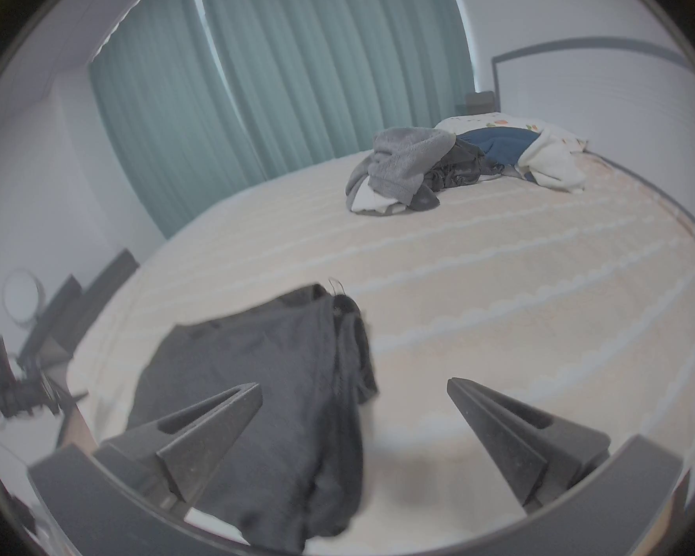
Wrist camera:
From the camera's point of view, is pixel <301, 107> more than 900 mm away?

yes

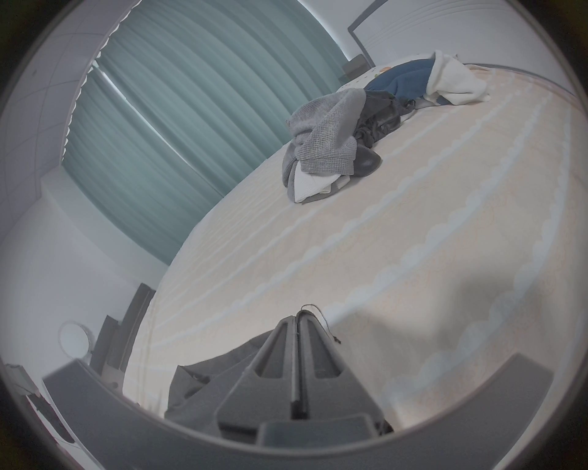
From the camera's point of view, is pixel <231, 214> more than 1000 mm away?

no

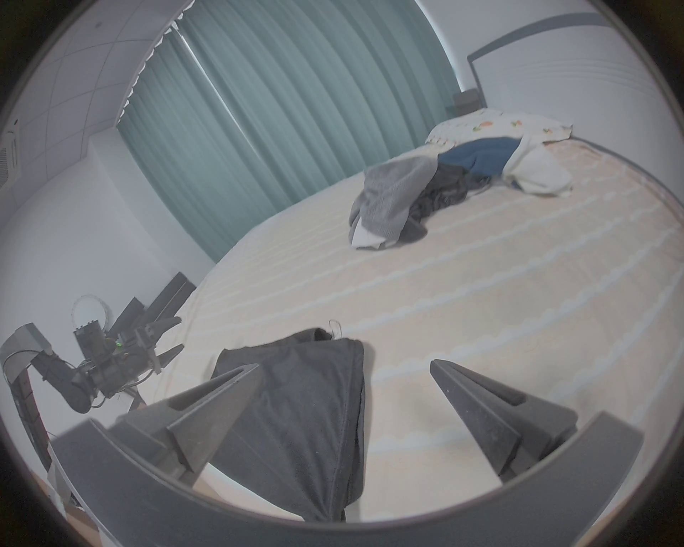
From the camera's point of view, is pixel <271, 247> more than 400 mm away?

yes

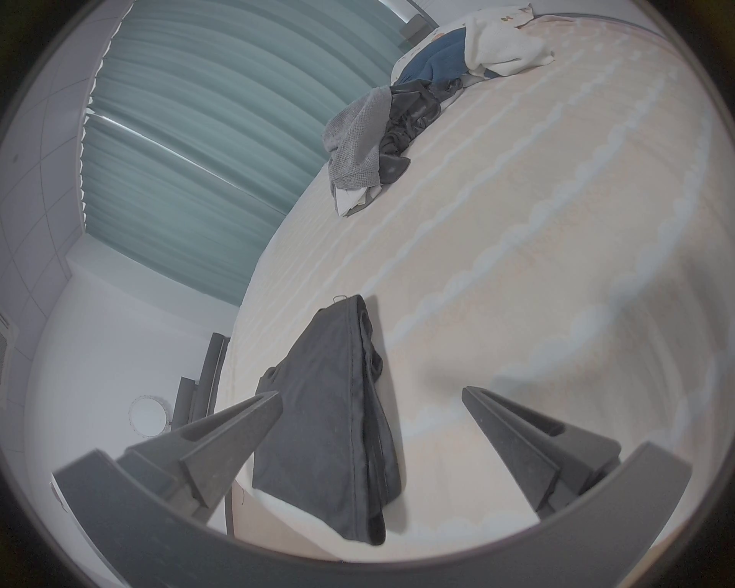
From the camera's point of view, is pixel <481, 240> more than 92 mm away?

yes

